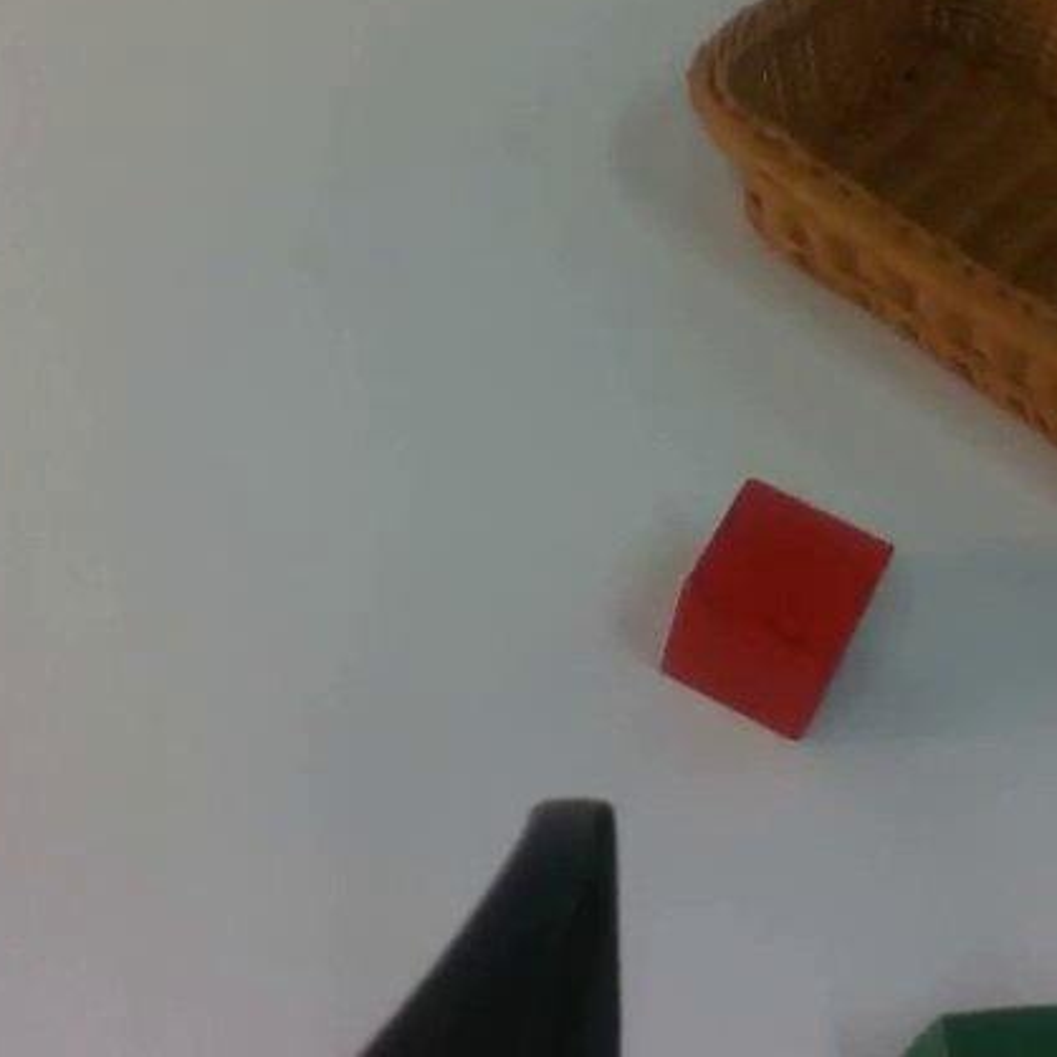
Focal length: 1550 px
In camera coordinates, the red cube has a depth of 45 cm.
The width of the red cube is 5 cm.
